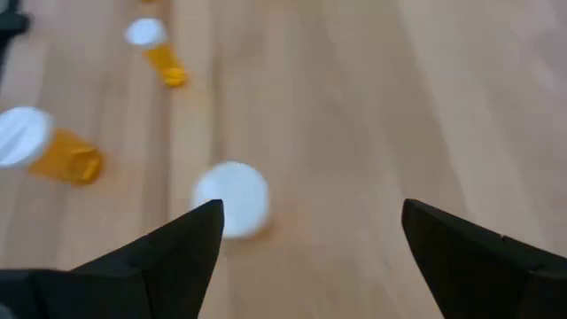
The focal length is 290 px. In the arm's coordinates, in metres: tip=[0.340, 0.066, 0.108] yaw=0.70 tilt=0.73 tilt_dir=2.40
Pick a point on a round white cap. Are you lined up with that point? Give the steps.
Round white cap: at (146, 34)
Where the gripper would land if lowered vertically: (316, 238)
Gap right in the image: about -0.127 m
Gap up in the image: about 0.149 m
Image right, in the arm's axes = (cos(yaw), sin(yaw)) = (cos(0.70), sin(0.70)) = (0.765, 0.644)
Image up, in the arm's axes = (-sin(yaw), cos(yaw)) = (-0.644, 0.765)
Move = gap right * image right + gap up * image up = -0.127 * (0.765, 0.644) + 0.149 * (-0.644, 0.765) = (-0.193, 0.032) m
Target = tip + move = (0.340, 0.066) + (-0.193, 0.032) = (0.147, 0.098) m
Distance to move = sqrt((-0.193)^2 + 0.032^2) = 0.196 m
Lined up (within 0.02 m)? 0.196 >= 0.02, so no
